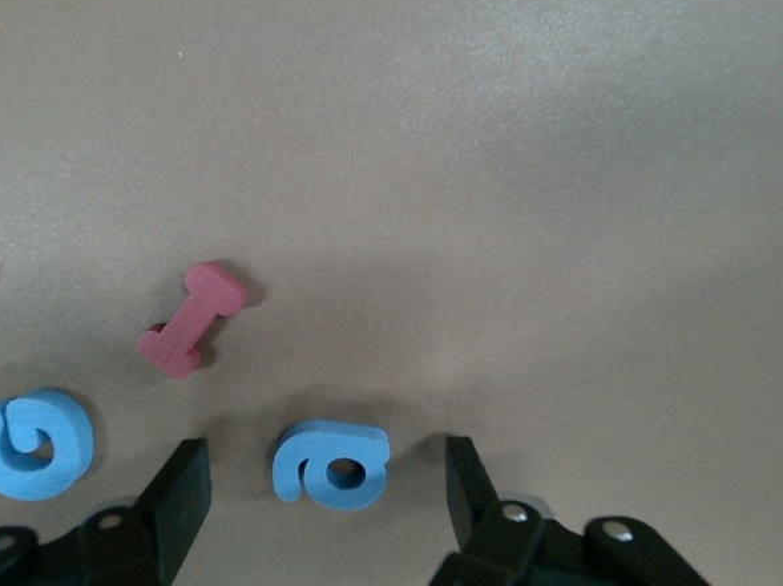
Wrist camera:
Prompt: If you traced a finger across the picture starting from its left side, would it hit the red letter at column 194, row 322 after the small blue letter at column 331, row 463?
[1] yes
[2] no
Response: 2

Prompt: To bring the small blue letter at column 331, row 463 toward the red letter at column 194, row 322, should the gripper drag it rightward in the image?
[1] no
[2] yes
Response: 1

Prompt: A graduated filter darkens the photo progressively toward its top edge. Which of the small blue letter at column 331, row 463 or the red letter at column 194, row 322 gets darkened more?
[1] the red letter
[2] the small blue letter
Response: 1

